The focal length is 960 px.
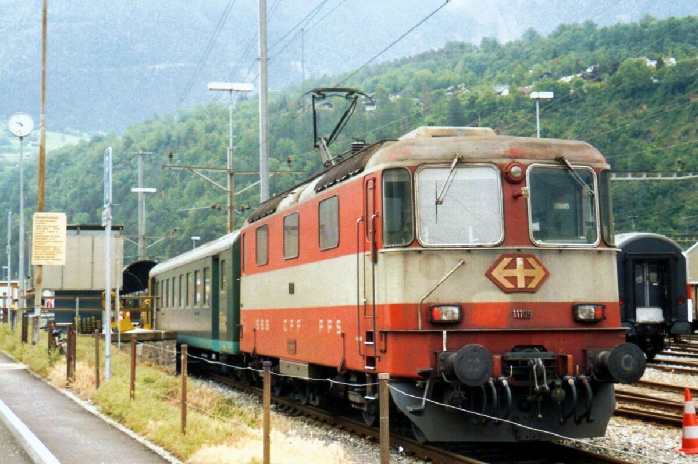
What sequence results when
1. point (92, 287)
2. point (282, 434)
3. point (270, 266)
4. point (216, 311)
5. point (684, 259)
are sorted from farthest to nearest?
point (92, 287) → point (684, 259) → point (216, 311) → point (270, 266) → point (282, 434)

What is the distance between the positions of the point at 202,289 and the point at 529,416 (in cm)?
1293

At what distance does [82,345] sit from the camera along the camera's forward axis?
23.1 meters

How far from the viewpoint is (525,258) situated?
9.79 m

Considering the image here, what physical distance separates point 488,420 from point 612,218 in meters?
2.62

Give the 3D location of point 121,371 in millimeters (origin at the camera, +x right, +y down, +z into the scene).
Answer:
(-4101, 2509, 17219)

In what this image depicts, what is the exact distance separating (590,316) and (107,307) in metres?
8.44

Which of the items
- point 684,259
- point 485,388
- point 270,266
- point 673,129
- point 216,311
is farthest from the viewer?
point 673,129

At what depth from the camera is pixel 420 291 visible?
9680 mm

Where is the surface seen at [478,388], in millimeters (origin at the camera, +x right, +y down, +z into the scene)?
(1280, 1544, 9453)

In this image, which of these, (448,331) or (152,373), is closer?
(448,331)

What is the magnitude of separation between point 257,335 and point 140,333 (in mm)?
8656

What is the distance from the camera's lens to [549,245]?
9867 mm

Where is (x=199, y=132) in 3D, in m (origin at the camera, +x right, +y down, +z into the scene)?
(-12.45, -8.33, 79.81)

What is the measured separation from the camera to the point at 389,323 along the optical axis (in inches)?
383

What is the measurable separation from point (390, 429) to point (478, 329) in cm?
301

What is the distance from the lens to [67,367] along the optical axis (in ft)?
57.4

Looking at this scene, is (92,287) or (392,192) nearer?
(392,192)

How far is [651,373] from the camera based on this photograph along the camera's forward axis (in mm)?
20234

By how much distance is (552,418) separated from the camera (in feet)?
31.8

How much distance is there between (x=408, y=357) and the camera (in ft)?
31.3

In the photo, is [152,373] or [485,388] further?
[152,373]

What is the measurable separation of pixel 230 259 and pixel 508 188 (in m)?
9.20
